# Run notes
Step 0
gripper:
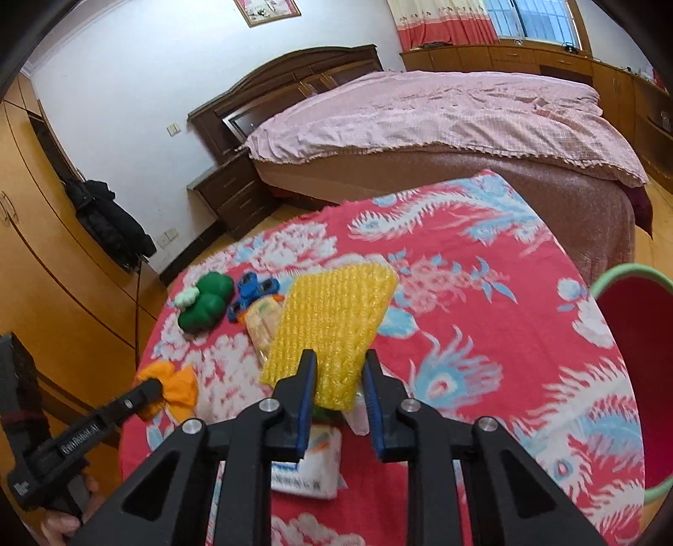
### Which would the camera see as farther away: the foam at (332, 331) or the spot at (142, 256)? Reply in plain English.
The more distant is the spot at (142, 256).

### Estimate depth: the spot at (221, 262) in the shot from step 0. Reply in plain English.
It's roughly 39 cm from the lens.

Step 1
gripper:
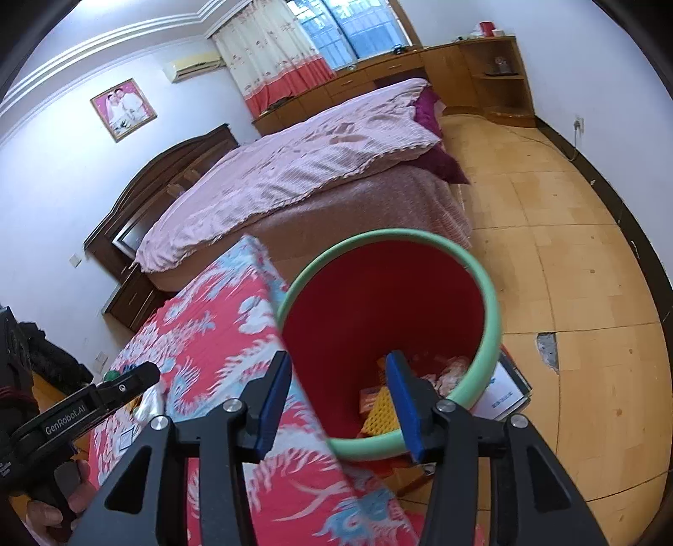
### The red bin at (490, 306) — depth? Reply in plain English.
The camera is 17 cm from the red bin at (490, 306).

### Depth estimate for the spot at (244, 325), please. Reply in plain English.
I'd say 27 cm.

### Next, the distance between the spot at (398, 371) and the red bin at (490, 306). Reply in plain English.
About 12 cm apart.

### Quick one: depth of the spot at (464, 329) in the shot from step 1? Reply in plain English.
Roughly 32 cm from the viewpoint.

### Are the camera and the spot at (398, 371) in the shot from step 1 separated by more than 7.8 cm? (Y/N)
Y

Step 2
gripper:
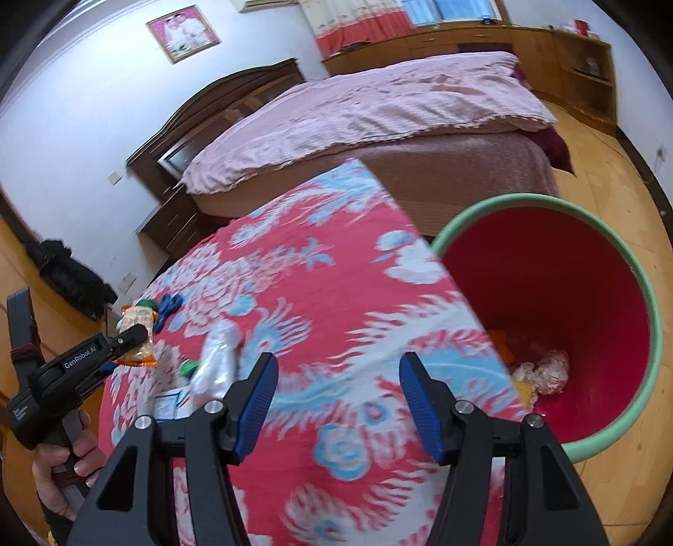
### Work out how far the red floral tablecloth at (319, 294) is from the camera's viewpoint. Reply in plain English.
21 cm from the camera.

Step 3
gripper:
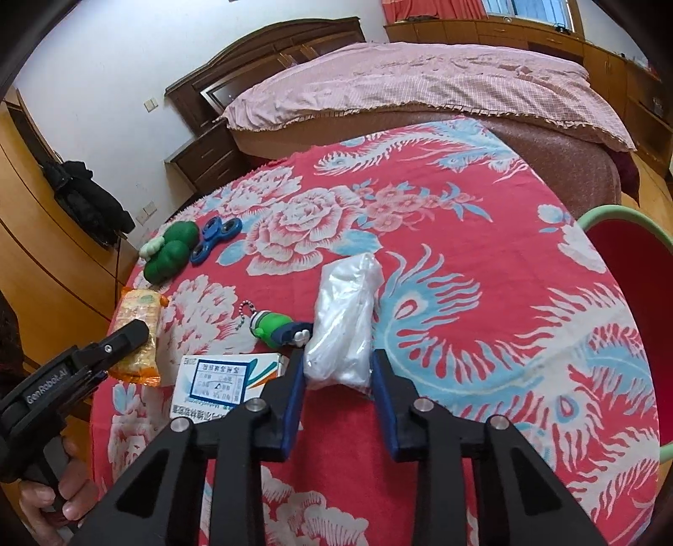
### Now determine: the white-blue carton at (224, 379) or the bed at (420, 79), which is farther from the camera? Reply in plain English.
Looks like the bed.

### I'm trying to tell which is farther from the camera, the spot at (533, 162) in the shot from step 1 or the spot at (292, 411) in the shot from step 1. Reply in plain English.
I think the spot at (533, 162) in the shot from step 1.

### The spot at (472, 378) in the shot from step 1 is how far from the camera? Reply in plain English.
Its depth is about 15 cm.

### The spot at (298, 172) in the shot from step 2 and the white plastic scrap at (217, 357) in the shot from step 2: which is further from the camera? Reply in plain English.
The spot at (298, 172) in the shot from step 2 is the farther one.

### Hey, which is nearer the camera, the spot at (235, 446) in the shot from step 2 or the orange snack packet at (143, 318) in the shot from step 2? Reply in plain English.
the spot at (235, 446) in the shot from step 2

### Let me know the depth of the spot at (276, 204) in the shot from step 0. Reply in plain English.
173 cm or so.

